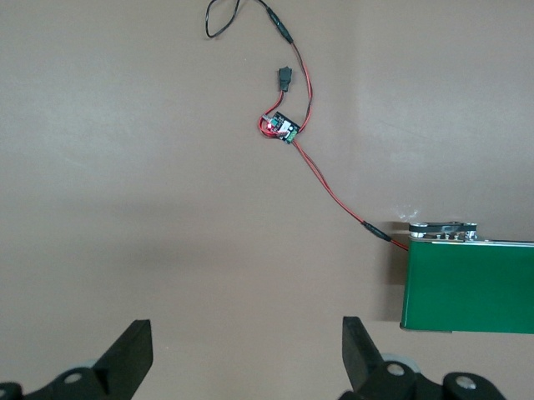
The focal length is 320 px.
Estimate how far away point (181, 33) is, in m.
0.54
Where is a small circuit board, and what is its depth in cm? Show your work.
Location: (282, 125)
Endpoints: (270, 119), (294, 136)
Size in pixels = √((294 − 270)² + (136 − 119)²) = 29 px
Actual size ≈ 4.9 cm
Distance from the camera = focal length × actual size ÷ size in pixels = 320 × 4.9 ÷ 29 = 54.1 cm
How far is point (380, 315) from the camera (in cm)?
60.0
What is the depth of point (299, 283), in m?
0.59
